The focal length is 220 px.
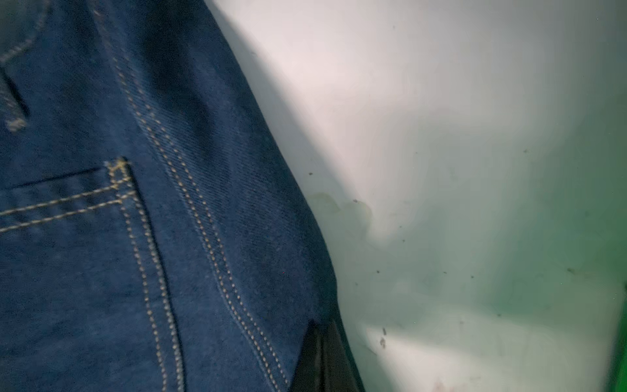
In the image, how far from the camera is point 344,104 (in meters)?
0.111

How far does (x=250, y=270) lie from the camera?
0.313ft

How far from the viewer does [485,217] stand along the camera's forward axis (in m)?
0.106

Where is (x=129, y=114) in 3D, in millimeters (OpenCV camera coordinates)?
(-79, -35, 92)

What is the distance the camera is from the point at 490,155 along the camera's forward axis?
0.106 m

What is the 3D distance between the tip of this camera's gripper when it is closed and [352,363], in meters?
0.031

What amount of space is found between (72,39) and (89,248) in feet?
0.266

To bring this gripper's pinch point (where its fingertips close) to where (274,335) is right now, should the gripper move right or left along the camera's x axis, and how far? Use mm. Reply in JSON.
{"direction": "left", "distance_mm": 19}

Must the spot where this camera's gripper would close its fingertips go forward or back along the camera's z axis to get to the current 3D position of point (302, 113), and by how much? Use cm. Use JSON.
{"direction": "forward", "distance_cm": 1.8}

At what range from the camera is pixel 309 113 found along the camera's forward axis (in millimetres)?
112

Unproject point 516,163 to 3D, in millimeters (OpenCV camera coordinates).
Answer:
(95, -18, 105)

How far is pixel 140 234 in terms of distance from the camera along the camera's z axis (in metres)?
0.094

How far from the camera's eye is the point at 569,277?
103 mm

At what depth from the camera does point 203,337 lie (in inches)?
4.00

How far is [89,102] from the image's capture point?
9.2 cm

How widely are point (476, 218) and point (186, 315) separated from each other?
5.58 inches

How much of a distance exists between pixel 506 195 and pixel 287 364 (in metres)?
0.118

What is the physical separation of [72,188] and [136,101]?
4.4 cm

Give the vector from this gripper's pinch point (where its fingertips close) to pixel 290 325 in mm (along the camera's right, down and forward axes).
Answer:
(-11, 0, 3)

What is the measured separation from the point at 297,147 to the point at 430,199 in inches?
2.76

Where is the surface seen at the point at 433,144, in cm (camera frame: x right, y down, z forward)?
(5.6, -2.7, 10.8)
